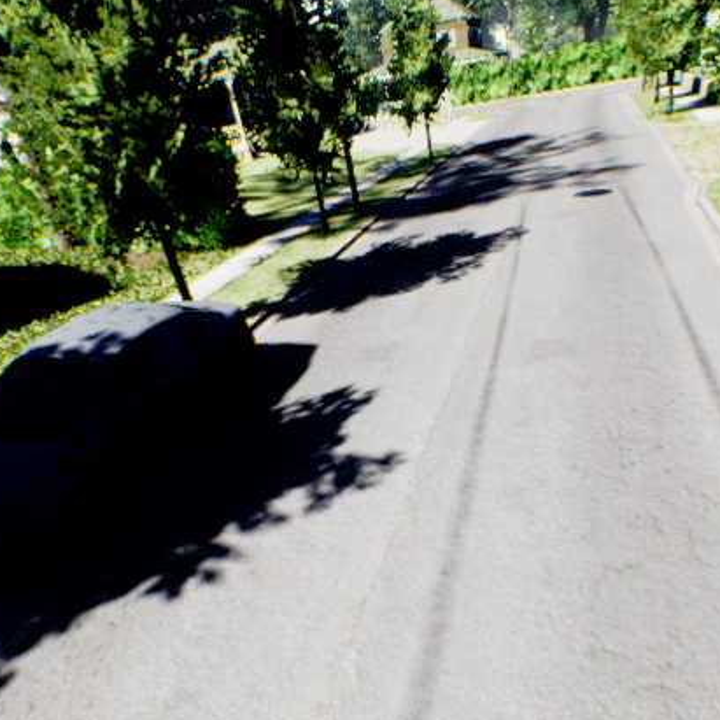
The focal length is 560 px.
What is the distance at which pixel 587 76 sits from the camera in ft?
177

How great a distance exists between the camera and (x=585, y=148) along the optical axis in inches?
927

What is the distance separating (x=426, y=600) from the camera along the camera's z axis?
448cm

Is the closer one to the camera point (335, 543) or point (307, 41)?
point (335, 543)

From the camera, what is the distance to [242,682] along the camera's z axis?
13.5 ft

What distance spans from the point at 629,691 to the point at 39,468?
566 centimetres

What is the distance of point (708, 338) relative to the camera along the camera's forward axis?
757 cm

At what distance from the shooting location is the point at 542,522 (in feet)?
16.5

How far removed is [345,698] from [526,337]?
6195mm

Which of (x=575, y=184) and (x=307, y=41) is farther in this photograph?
(x=575, y=184)

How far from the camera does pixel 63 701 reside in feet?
14.1

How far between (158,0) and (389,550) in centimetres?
794

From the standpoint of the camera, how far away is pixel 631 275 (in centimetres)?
1016

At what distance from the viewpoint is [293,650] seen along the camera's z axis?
14.1ft

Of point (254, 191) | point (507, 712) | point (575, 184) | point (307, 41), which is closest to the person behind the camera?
point (507, 712)

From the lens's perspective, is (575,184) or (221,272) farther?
(575,184)

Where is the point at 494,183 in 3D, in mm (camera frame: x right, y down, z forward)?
(4835, -6137, 20342)

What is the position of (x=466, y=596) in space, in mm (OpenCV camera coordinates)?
(895, 1975, 4428)

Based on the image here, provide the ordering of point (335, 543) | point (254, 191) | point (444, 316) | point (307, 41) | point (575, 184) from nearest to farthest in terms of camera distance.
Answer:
point (335, 543) → point (444, 316) → point (307, 41) → point (575, 184) → point (254, 191)

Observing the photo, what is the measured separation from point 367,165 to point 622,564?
2889 cm

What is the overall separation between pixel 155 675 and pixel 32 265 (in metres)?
16.3

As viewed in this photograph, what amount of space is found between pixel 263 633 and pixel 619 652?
2786 mm

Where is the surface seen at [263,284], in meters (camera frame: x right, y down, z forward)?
(-2.21, -1.69, 13.61)
